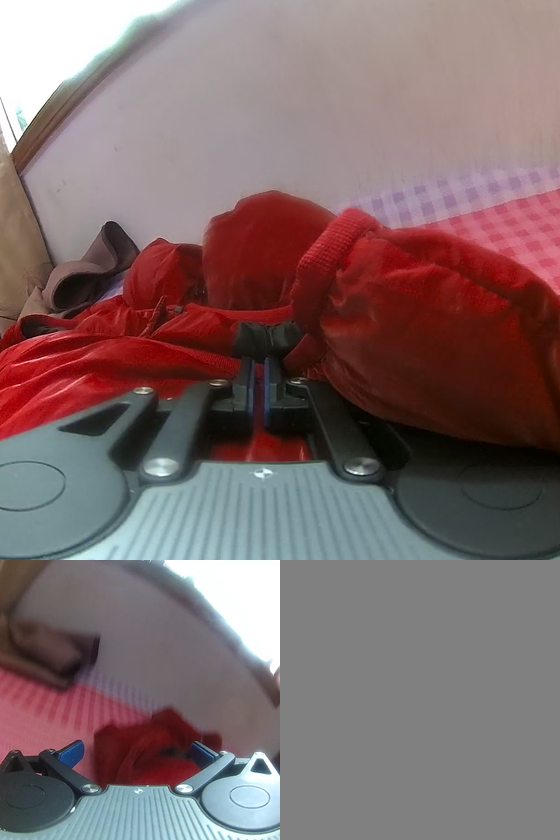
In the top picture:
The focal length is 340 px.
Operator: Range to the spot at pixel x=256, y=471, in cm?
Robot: approx. 5.4cm
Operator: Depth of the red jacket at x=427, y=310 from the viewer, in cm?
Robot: approx. 6.1cm
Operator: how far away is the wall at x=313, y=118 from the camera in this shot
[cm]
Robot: approx. 36.6cm
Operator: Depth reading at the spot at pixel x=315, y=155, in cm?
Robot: approx. 38.9cm
